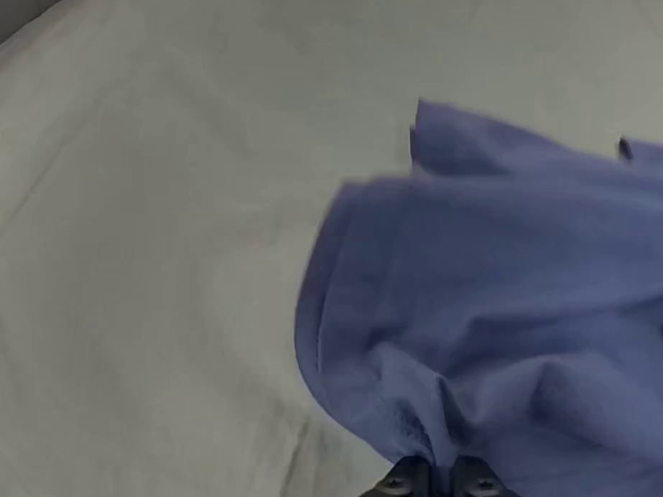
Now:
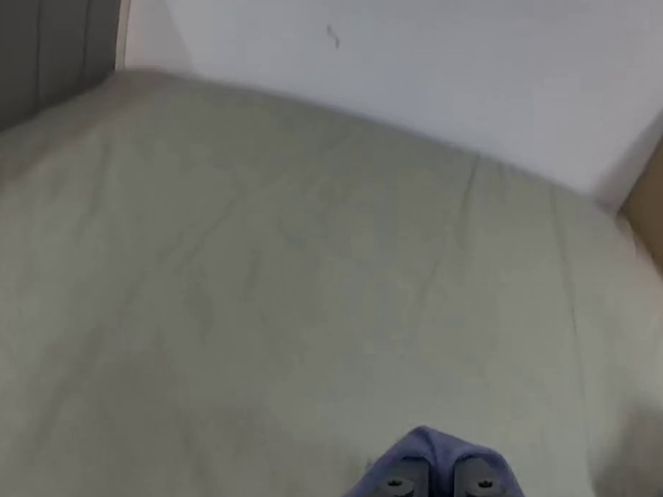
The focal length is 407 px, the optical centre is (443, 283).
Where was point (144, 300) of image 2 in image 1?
[154, 59]
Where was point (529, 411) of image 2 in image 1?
[627, 95]
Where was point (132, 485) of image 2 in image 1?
[119, 204]
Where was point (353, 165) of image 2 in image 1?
out of view
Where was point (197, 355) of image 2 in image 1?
[211, 74]
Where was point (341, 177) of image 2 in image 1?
out of view
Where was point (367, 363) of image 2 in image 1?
[416, 49]
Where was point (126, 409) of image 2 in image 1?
[124, 139]
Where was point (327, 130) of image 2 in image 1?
out of view
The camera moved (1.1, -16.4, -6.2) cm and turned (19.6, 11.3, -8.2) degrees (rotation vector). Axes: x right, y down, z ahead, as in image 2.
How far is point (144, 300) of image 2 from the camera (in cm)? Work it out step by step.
In image 1: (154, 59)
Lens distortion: too large to triangulate
Estimated depth ≈ 33.4 cm
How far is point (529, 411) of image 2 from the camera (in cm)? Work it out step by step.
In image 1: (627, 95)
Lens distortion: too large to triangulate
Estimated depth ≈ 41.7 cm
